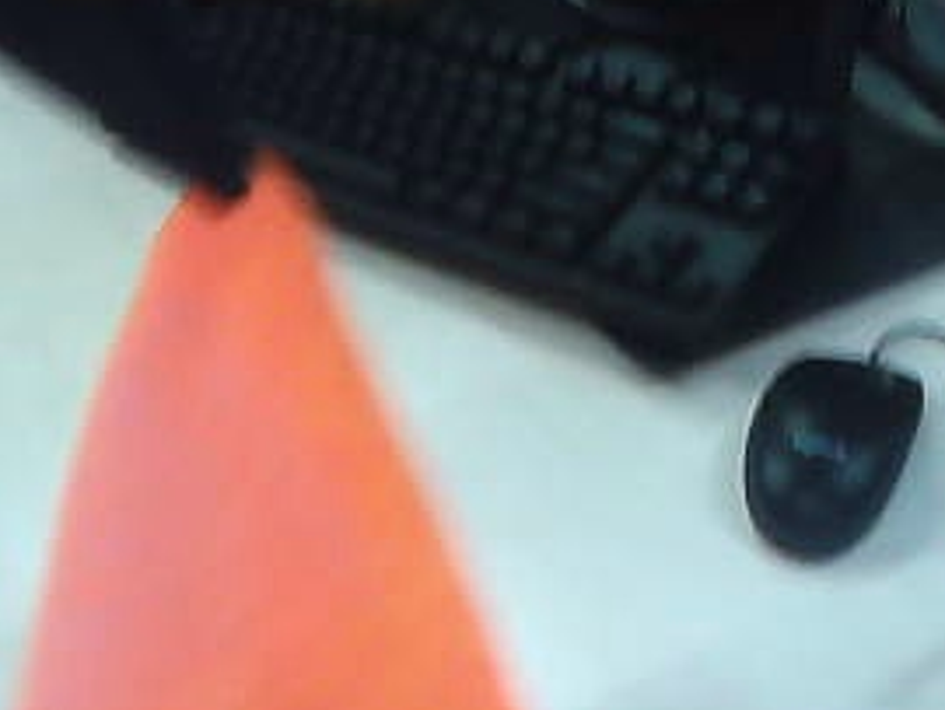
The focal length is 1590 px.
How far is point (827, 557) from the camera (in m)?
0.604
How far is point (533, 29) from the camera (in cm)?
89.3
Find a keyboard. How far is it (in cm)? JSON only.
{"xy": [603, 180], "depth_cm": 71.4}
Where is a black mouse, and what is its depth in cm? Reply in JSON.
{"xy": [834, 421], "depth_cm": 61.2}
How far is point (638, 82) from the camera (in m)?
0.755
